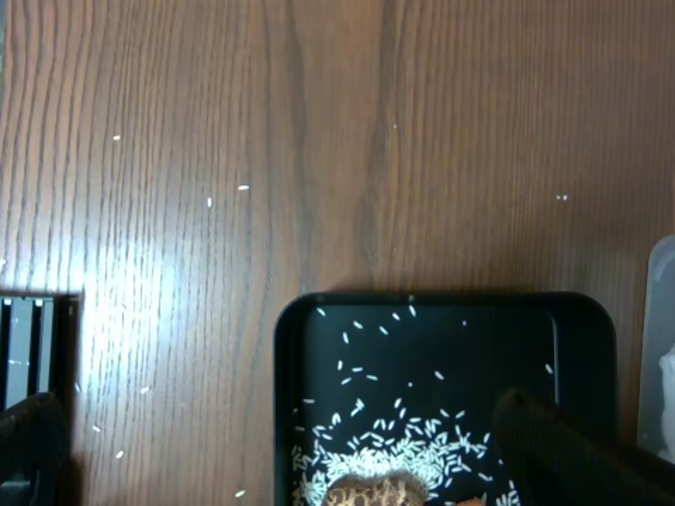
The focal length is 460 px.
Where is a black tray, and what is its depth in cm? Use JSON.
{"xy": [481, 338], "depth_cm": 28.6}
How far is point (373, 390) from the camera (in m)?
0.287
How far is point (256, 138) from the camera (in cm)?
29.9
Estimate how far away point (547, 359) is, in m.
0.285
